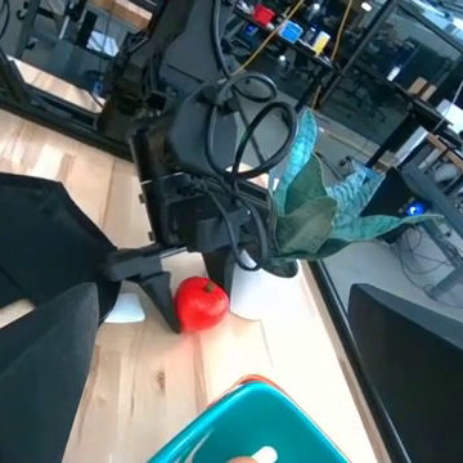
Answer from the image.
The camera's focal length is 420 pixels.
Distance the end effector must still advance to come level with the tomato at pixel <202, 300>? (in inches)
10.6 in
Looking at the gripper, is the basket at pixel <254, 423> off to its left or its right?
right
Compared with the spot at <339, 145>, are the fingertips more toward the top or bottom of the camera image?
bottom
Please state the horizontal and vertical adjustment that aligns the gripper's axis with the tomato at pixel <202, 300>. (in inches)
0.1 in left and 6.2 in down
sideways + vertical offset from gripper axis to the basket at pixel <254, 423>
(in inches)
1.3 in right and 7.7 in down
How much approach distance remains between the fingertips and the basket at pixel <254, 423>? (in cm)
15.1 cm
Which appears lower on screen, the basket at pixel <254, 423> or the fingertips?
the basket at pixel <254, 423>
